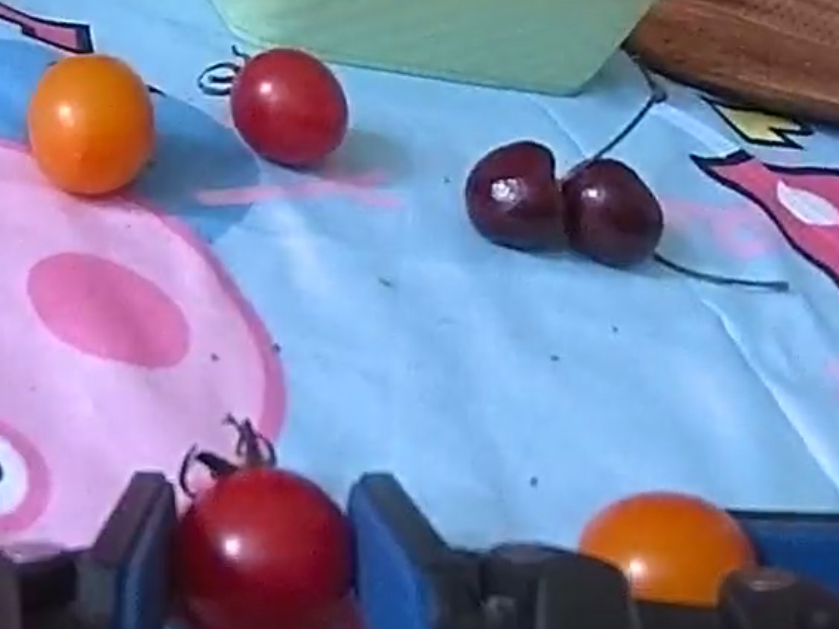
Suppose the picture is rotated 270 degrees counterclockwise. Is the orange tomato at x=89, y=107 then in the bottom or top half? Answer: top
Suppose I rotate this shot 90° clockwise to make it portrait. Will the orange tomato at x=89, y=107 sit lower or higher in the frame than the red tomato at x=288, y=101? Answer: higher
